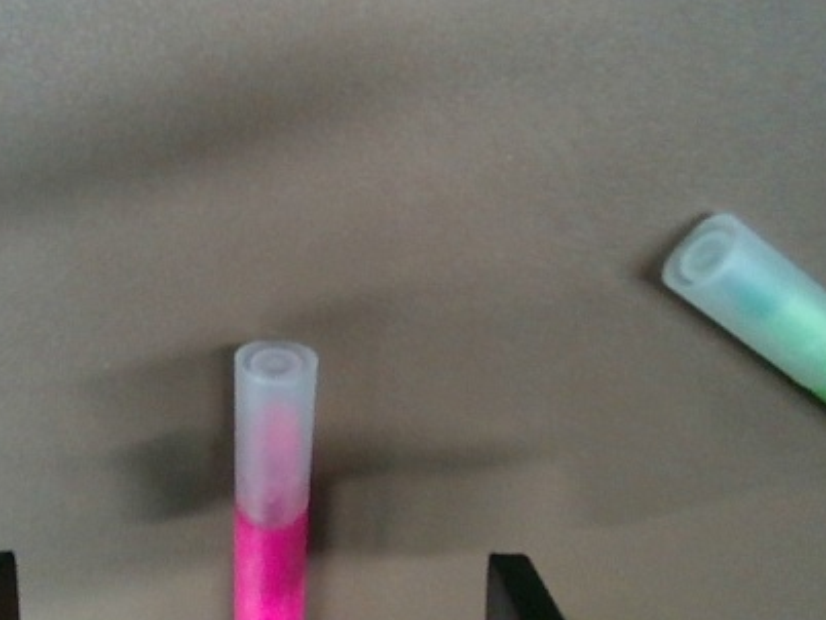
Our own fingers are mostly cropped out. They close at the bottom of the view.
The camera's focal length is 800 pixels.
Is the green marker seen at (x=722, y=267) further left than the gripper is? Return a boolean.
False
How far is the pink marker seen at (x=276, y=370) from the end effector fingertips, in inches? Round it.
2 inches.
